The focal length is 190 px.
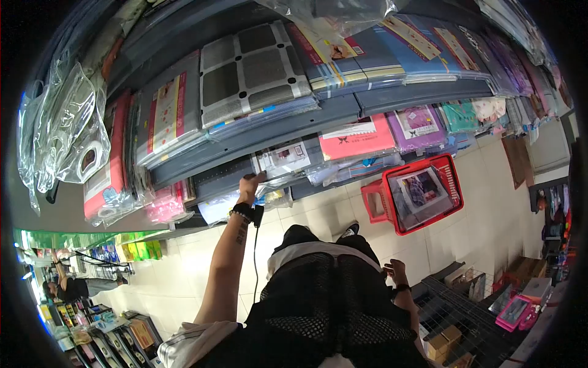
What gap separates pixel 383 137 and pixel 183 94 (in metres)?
0.653

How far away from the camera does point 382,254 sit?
1.446 m

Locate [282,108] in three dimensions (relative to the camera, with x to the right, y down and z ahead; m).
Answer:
(-0.031, -0.160, 0.370)

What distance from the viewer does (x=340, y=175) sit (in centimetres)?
132.1

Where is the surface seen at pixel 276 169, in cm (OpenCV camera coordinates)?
(-7.9, -5.8, 70.3)

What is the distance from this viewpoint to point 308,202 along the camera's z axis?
1.497 meters

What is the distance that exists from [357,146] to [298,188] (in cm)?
87.9

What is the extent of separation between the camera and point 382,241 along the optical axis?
1.440m

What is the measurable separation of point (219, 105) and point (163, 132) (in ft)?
0.542

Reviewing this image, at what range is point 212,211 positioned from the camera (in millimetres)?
1078

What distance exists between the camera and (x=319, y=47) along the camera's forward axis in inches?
14.54

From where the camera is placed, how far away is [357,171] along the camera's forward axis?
4.384ft

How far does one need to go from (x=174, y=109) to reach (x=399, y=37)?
0.642m

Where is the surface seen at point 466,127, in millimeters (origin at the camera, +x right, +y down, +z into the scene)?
(828, -279, 604)

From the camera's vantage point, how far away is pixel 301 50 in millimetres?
361

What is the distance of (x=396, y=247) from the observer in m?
1.426

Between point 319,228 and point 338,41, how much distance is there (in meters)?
1.320

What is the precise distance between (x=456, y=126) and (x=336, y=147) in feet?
2.053
